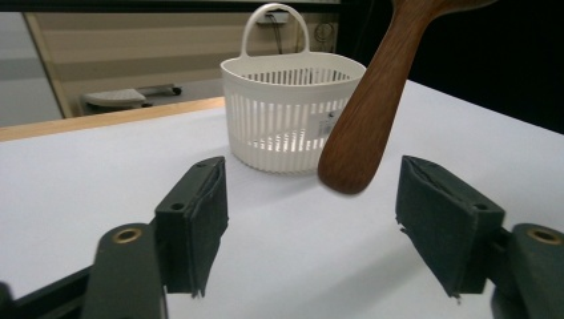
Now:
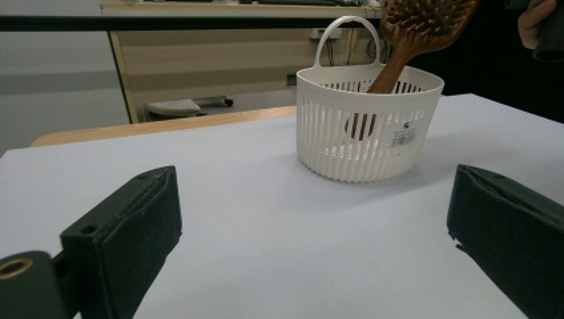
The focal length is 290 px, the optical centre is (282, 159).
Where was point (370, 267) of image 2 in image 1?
[293, 257]
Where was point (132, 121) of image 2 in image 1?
[65, 116]
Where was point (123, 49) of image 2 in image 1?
[44, 34]
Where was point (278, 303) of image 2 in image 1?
[198, 304]
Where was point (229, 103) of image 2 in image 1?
[177, 91]
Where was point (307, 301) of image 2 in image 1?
[228, 298]
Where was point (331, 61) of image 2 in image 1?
[280, 46]
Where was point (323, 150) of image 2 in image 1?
[253, 142]
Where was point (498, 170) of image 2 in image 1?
[419, 153]
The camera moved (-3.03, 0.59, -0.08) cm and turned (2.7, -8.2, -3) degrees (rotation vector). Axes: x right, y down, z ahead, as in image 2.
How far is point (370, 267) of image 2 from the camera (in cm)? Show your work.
Match in image 1: (293, 257)
Lens distortion: small
Corrected for the turn = (293, 257) rotated by (-2.7, 8.2, 3) degrees = (330, 276)
Shift in x = 330 − 370 = -40 px
Pixels from centre = 330 − 282 = 48 px
Depth = (focal length × move right − pixels from centre × move ahead) / shift = (290 × (-3.03) − 48 × (-0.08)) / (-40) = (-878.7 − (-3.84)) / (-40) = -874.86 / (-40) = 21.9 cm
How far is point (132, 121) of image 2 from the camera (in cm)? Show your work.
Match in image 1: (65, 116)
Lens distortion: small
Corrected for the turn = (65, 116) rotated by (-2.7, 8.2, 3) degrees = (127, 124)
Shift in x = 127 − 132 = -5 px, too small to triangulate
Depth ≈ 134.8 cm
